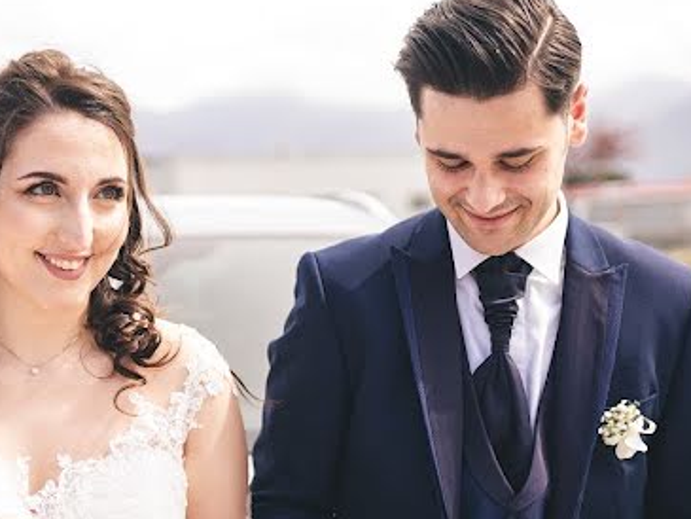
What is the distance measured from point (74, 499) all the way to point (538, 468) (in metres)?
0.66

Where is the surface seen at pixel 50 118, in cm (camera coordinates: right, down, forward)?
(-43, -21, 206)

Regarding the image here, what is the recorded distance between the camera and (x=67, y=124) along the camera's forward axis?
2.06 m

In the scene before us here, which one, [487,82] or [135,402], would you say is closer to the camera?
[487,82]

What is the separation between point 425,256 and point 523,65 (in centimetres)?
32

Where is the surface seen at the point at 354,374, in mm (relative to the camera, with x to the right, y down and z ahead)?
(12, 155, 1931)

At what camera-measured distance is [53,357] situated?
218cm

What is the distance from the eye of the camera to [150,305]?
2.29 meters

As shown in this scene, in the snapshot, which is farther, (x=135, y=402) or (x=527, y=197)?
(x=135, y=402)

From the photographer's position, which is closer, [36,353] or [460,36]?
[460,36]

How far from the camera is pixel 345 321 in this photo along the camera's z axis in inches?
76.3

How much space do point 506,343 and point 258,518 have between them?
430 mm

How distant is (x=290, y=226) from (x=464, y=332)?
2257 millimetres

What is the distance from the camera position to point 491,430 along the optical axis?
1885 mm

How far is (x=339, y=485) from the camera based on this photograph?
1.98 metres

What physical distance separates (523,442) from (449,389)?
0.12m

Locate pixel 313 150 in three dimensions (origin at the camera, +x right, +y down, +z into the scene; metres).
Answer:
(-1.35, -4.40, 58.45)

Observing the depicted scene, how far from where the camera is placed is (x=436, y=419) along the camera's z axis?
1853 millimetres

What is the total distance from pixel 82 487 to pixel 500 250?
688 millimetres

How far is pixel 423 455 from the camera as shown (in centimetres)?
187

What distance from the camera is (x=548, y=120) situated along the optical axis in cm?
179
